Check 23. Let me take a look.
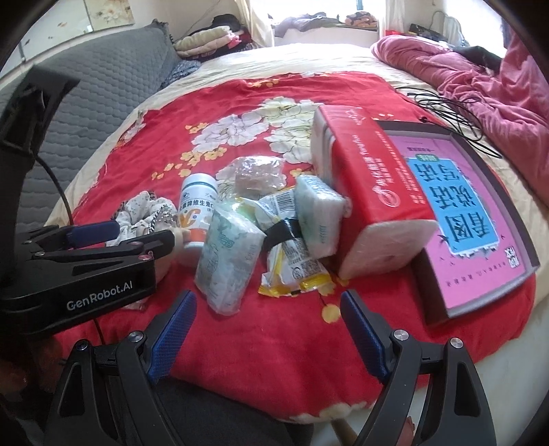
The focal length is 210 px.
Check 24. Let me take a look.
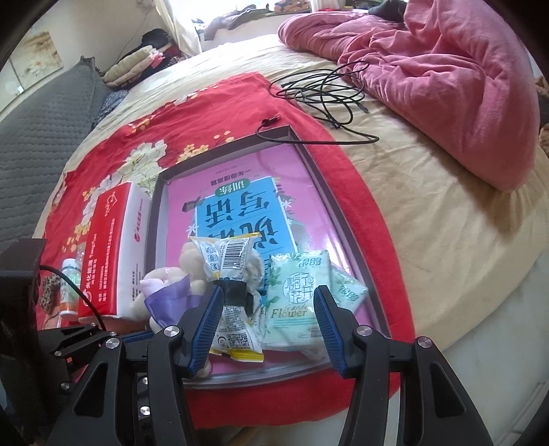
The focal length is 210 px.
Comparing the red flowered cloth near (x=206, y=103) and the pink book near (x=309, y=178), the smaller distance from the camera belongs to the pink book.
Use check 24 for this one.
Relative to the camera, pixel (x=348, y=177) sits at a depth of 238 mm.
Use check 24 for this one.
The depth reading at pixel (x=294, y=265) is 165 mm.
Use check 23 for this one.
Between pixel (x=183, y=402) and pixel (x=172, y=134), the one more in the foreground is pixel (x=183, y=402).
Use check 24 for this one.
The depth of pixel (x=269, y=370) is 165 mm.
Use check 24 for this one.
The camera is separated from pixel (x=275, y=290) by 160 mm.
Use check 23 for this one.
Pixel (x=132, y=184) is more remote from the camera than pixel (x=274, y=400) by 205 mm.
